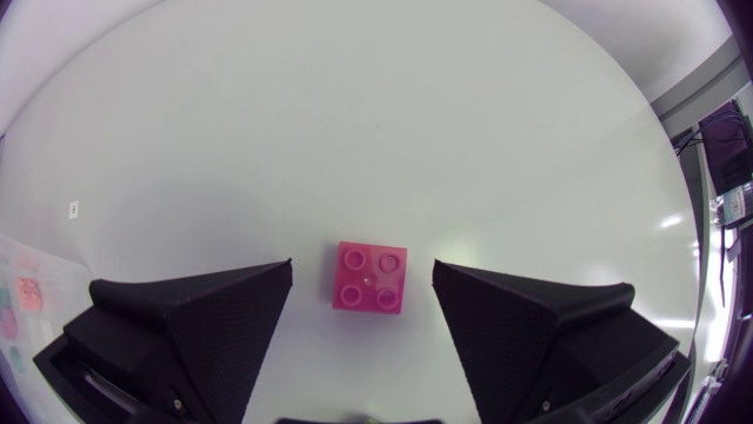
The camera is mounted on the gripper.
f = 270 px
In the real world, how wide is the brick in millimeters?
31

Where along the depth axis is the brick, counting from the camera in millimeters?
114

